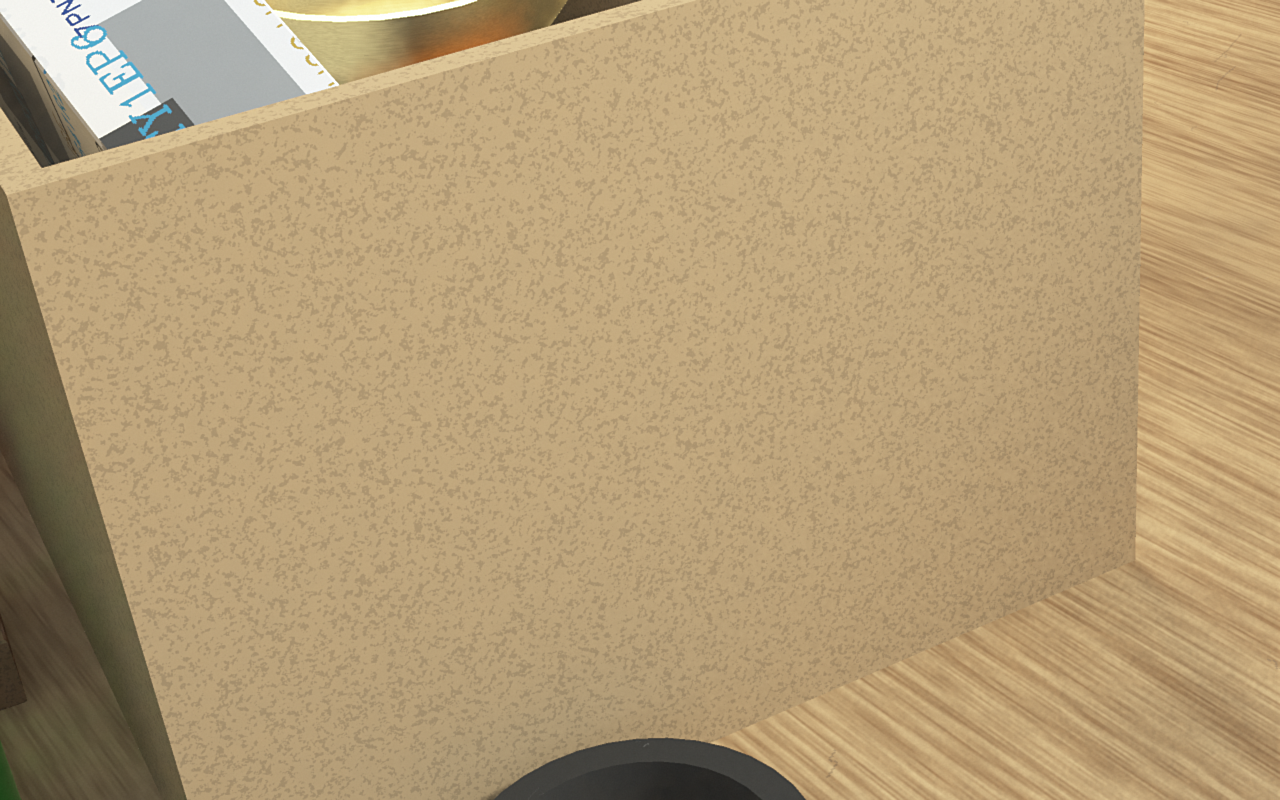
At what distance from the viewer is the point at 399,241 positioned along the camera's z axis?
0.465m

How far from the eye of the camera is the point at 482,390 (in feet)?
1.615

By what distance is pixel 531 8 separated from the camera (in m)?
0.632

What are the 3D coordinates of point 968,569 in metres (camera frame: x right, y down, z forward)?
(0.099, 0.051, 0.598)

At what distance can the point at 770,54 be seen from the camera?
0.490m

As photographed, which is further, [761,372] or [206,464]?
[761,372]

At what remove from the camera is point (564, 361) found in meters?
0.500

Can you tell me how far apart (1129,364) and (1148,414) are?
117 mm

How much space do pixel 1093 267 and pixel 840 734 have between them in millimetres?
153

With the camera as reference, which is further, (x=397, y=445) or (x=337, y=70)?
(x=337, y=70)

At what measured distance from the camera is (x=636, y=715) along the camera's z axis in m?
0.561

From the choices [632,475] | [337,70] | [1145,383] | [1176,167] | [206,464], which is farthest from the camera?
[1176,167]

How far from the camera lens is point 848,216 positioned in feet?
1.714

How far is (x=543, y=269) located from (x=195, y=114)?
11.5 centimetres

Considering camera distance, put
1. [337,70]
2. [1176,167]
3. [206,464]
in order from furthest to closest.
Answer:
[1176,167] → [337,70] → [206,464]

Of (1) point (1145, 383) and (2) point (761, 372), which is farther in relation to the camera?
(1) point (1145, 383)

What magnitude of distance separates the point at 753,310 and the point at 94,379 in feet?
0.560

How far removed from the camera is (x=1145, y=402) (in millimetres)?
711

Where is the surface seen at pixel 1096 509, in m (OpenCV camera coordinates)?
(0.141, 0.034, 0.613)

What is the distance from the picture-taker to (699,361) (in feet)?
1.704

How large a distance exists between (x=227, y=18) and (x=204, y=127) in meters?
0.122

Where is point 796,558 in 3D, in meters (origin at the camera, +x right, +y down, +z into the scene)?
(0.044, 0.045, 0.564)

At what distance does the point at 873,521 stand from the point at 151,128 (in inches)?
8.99
